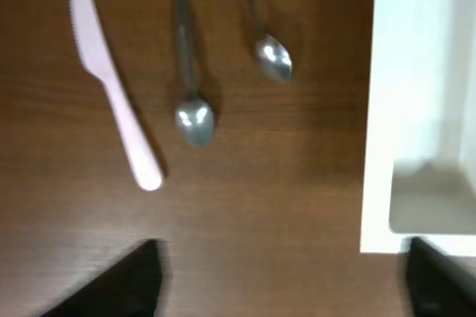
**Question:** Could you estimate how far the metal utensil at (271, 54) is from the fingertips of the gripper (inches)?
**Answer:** about 7.7 in

